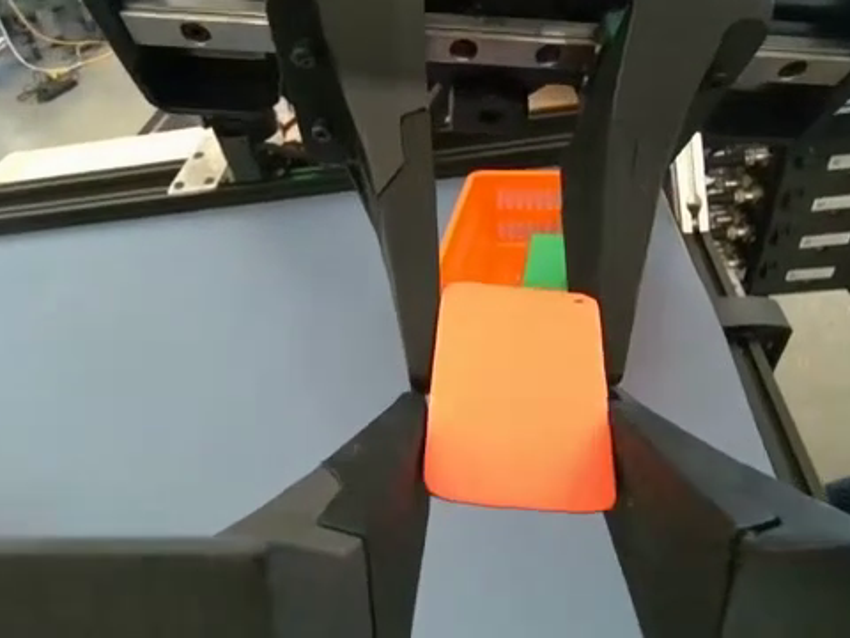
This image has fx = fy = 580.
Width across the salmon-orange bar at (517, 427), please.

around 1.2 in

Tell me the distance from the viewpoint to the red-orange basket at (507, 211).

around 16.7 in

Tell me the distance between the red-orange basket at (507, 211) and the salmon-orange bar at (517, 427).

around 13.5 in

